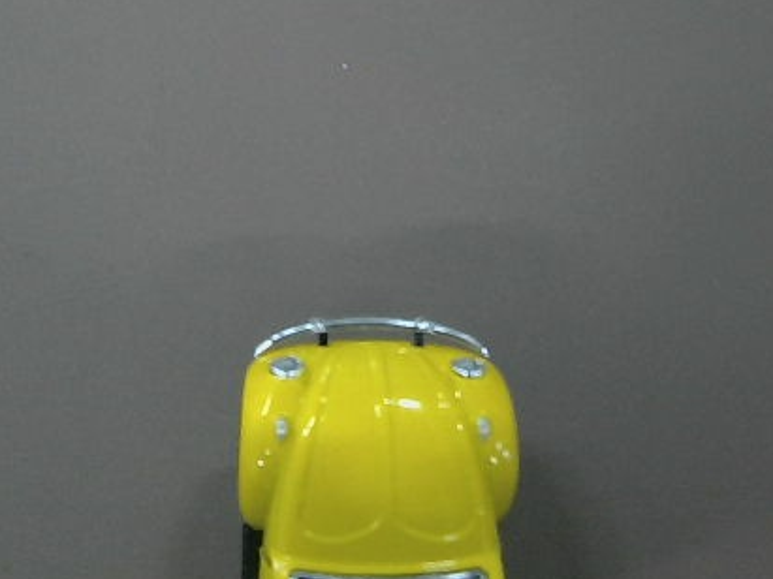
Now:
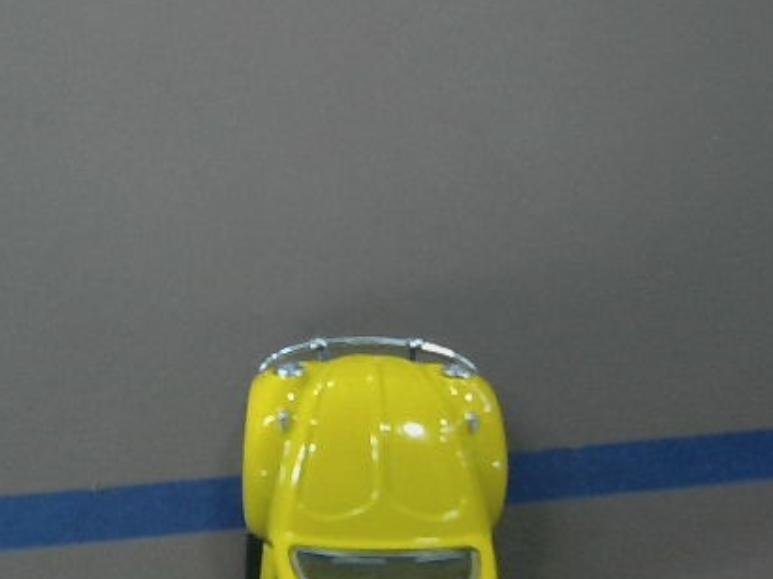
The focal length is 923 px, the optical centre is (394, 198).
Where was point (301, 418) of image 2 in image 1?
moved
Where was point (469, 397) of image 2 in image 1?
moved
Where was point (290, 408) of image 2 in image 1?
moved
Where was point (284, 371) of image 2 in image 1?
moved
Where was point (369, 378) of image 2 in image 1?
moved
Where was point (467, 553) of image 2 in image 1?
moved
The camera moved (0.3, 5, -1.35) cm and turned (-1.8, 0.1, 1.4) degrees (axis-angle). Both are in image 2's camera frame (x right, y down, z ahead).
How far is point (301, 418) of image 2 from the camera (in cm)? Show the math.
Same point in image 1: it moved, so can't triangulate
Depth by eye ≈ 14.3 cm
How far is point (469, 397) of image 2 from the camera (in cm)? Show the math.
Same point in image 1: it moved, so can't triangulate
Depth by eye ≈ 15.3 cm
